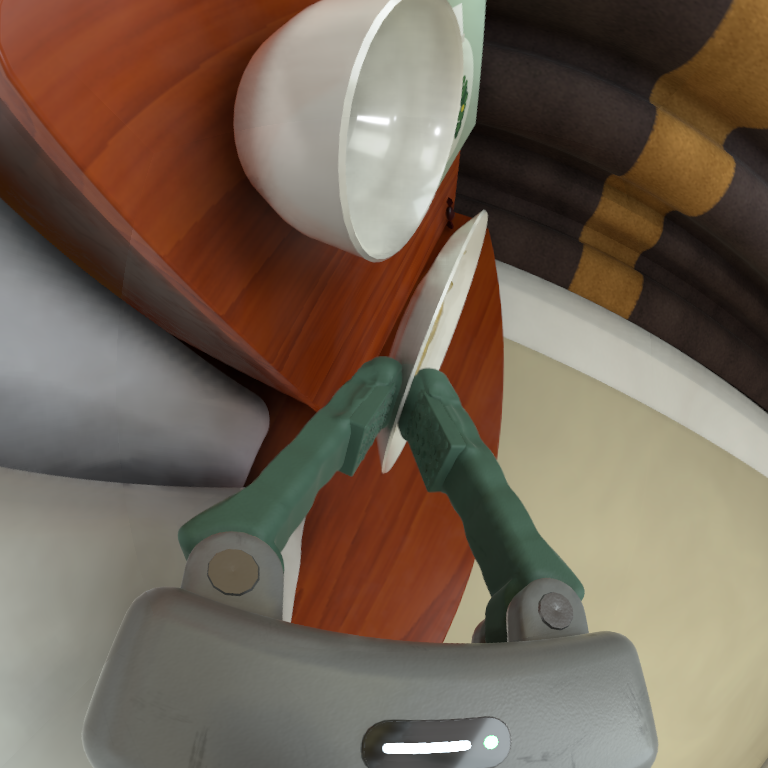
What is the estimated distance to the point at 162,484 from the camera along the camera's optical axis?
0.232 m

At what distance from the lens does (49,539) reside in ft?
0.204

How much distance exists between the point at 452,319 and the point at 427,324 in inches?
5.59

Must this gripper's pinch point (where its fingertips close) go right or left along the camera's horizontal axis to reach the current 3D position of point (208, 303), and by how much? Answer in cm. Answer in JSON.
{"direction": "left", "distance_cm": 8.3}

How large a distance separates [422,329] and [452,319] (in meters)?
0.141

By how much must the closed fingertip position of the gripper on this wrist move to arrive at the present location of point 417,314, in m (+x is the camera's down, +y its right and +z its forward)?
(-0.029, 0.006, -0.013)

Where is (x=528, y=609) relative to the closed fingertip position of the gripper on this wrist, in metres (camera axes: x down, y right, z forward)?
(0.042, 0.023, -0.082)

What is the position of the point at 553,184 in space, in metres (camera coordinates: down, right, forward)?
(-0.370, 0.314, 0.503)

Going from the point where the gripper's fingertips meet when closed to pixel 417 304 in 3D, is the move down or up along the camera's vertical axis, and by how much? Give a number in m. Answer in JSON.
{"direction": "up", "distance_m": 0.034}

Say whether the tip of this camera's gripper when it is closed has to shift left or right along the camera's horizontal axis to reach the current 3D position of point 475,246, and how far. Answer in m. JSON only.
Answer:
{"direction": "right", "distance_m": 0.051}

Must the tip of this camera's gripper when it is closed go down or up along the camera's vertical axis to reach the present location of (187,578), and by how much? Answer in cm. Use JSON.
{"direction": "down", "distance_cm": 2.9}

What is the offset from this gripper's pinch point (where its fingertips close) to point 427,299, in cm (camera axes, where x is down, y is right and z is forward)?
(-3.4, 0.9, -1.5)

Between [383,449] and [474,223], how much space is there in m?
0.100

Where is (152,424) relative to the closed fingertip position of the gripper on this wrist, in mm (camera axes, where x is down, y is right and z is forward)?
(26, -173, 70)

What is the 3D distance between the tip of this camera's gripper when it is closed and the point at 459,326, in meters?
0.349

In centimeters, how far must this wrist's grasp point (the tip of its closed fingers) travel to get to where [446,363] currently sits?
32.1

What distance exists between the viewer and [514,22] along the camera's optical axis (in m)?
0.257

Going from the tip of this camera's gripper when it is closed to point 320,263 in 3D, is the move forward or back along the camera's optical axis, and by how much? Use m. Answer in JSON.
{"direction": "forward", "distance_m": 0.073}

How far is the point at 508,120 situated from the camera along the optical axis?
0.373 metres

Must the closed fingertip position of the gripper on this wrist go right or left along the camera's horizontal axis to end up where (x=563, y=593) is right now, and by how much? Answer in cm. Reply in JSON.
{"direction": "right", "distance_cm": 3.3}
